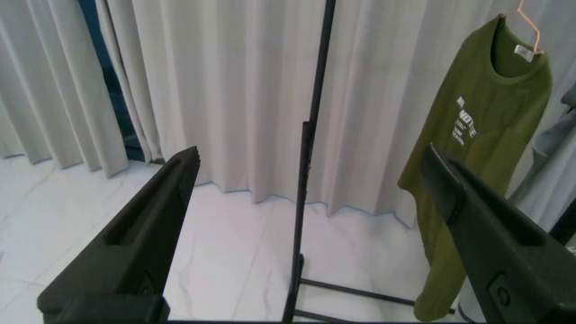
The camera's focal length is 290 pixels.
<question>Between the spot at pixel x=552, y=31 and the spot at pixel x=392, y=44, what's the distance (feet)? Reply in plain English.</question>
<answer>That's roughly 1.8 feet.</answer>
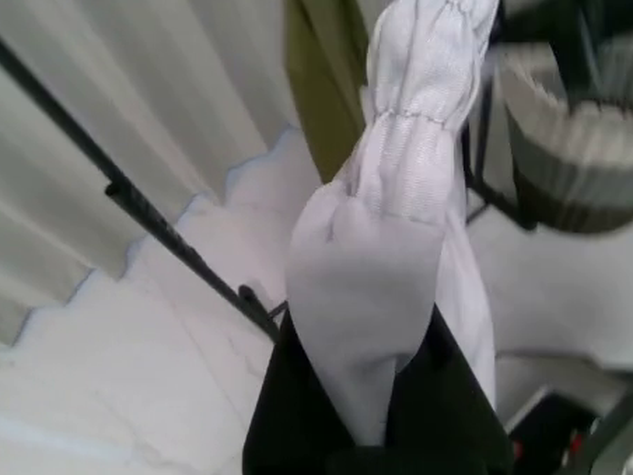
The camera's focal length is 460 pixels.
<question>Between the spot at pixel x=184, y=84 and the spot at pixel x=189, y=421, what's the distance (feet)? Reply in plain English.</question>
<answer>That's roughly 3.0 feet.</answer>
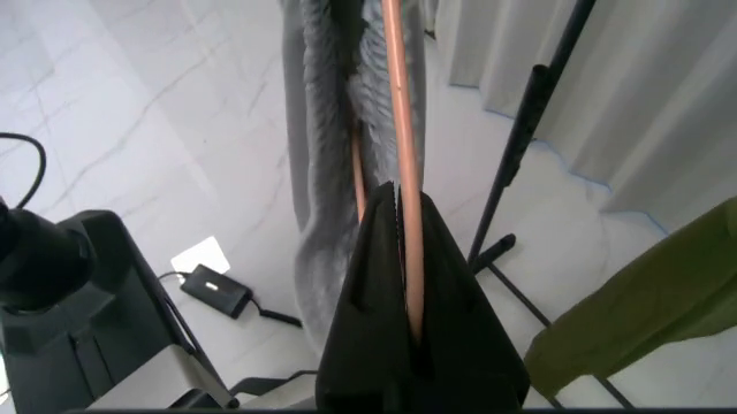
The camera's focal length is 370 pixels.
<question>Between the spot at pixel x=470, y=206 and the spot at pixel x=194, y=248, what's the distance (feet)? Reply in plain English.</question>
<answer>That's roughly 3.1 feet.</answer>
